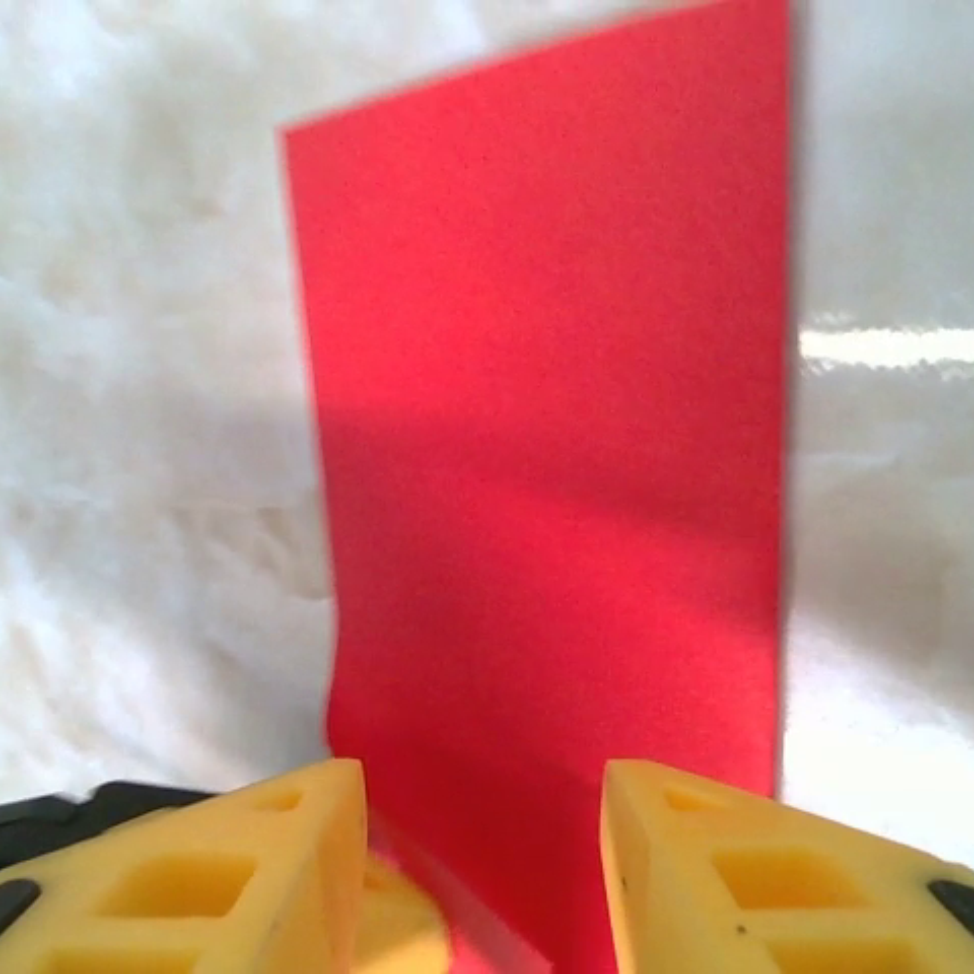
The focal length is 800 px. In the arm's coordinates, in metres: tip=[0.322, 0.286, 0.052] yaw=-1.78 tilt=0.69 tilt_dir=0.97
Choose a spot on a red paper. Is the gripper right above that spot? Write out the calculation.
Red paper: pixel (542, 238)
Where the gripper would land: (650, 672)
Error right in the image ≈ -0.019 m
Error up in the image ≈ 0.067 m
Image right, in the arm's axes = (cos(yaw), sin(yaw)) = (cos(-1.78), sin(-1.78)) = (-0.208, -0.978)
Image up, in the arm's axes = (-sin(yaw), cos(yaw)) = (0.978, -0.208)
Move = error right · image right + error up · image up = -0.019 · (-0.208, -0.978) + 0.067 · (0.978, -0.208) = (0.069, 0.005) m
Target = tip + move = (0.322, 0.286) + (0.069, 0.005) = (0.391, 0.291) m
Length of the move = √(0.069² + 0.005²) = 0.069 m
Lined up (within 0.02 m)? 0.069 ≥ 0.02, so no
